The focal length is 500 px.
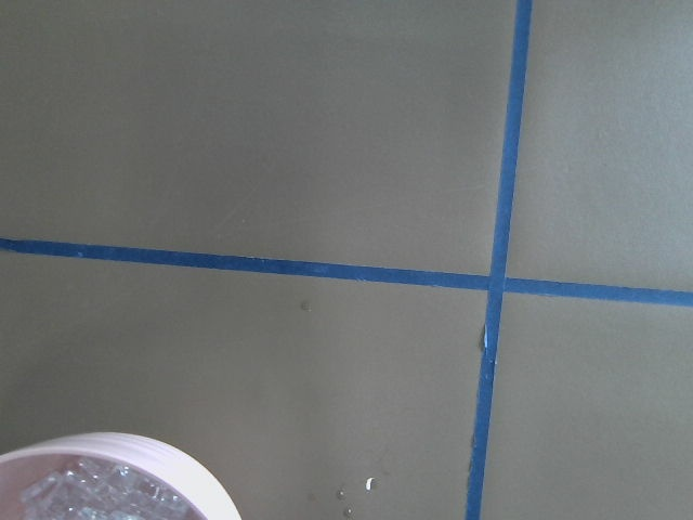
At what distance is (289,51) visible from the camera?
338 millimetres

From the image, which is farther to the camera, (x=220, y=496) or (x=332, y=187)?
(x=332, y=187)

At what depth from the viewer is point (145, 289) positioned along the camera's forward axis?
0.347 metres

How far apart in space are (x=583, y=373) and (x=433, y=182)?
16.7cm

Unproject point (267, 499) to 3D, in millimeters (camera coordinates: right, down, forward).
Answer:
(-56, 170, 352)

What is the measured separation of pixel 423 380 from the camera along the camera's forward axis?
0.346 meters

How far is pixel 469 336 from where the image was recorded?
0.345 metres

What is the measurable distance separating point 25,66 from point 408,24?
264 millimetres

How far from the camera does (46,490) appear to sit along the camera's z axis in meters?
0.317

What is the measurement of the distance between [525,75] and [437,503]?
30.0 cm

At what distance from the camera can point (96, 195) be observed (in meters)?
0.345

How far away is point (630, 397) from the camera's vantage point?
34.4 cm

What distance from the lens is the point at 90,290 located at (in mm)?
348

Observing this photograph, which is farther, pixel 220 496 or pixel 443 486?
pixel 443 486

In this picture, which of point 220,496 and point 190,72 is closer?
point 220,496

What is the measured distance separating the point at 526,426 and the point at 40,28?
17.01 inches

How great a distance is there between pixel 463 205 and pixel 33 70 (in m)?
0.309

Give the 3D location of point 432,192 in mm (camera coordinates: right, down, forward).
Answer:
(58, -45, 341)

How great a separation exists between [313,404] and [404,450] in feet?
0.232

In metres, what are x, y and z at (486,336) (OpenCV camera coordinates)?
(0.095, 0.054, 0.345)

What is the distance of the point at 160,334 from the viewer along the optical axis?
1.144 feet
